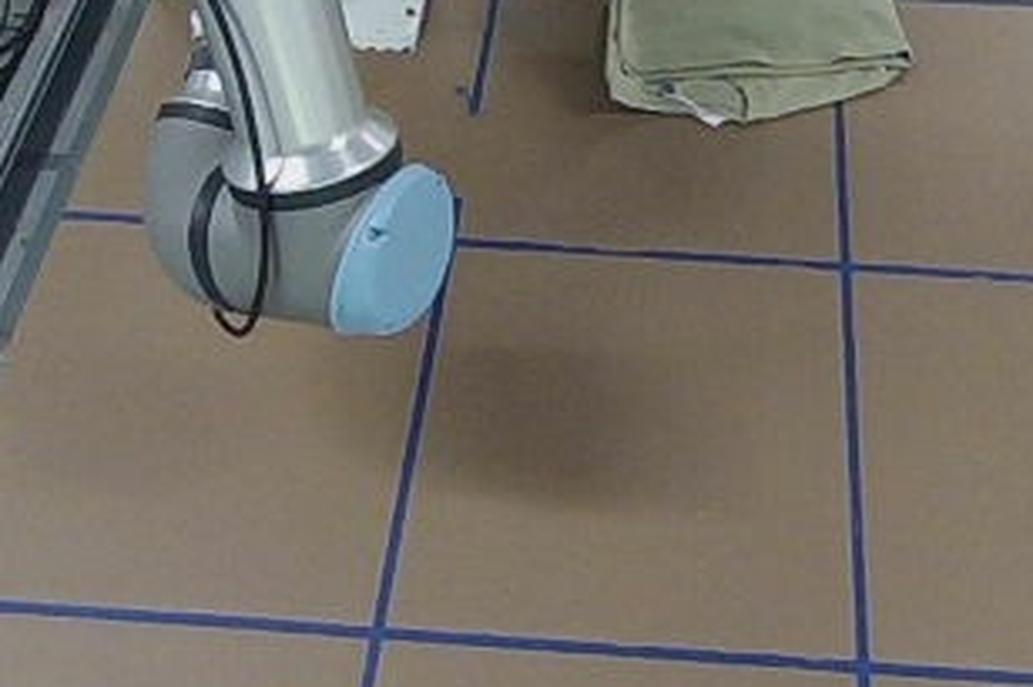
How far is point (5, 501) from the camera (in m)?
1.09
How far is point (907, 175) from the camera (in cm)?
130.5
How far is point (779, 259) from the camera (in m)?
1.24
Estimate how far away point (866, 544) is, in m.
1.06
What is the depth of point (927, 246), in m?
1.25
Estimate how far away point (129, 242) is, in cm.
125.3
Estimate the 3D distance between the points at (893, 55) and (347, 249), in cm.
81.3
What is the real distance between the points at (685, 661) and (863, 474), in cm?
23.6
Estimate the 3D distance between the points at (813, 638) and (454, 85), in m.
0.71
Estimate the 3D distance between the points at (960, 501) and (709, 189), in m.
0.41
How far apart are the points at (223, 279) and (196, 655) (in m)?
0.36
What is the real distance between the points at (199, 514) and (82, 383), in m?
0.19
